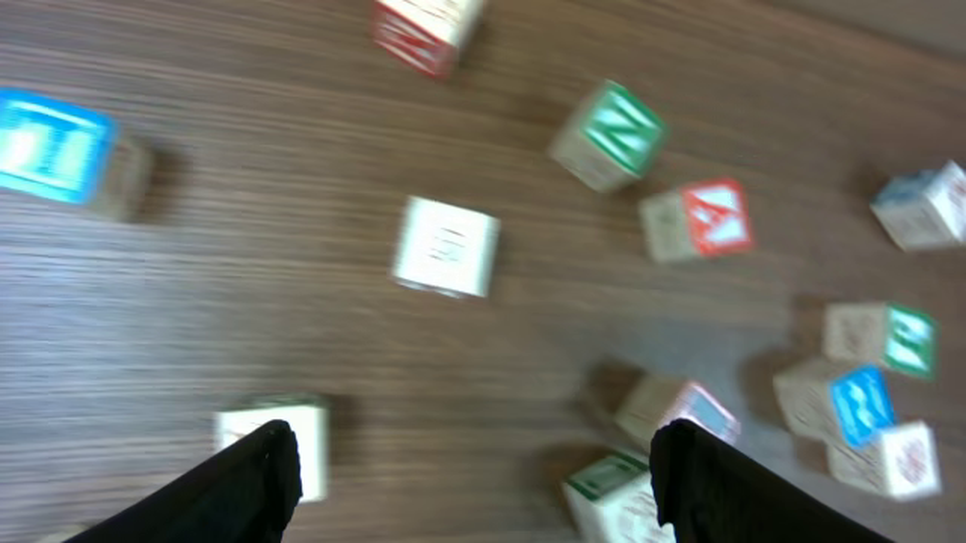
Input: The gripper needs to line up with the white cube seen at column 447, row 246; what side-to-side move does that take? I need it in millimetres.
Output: left: 13 mm
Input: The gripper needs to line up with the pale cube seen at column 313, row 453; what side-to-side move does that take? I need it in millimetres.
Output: left: 56 mm
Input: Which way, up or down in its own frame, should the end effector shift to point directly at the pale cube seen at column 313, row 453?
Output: down
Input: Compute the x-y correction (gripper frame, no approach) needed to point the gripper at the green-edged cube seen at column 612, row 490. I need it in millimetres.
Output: right: 50 mm and down: 87 mm
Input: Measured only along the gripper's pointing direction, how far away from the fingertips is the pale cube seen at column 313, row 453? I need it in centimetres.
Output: 4.8 cm
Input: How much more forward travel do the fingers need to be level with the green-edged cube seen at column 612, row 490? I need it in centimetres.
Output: 6.2 cm
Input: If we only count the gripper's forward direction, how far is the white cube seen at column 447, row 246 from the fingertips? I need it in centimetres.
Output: 9.5 cm
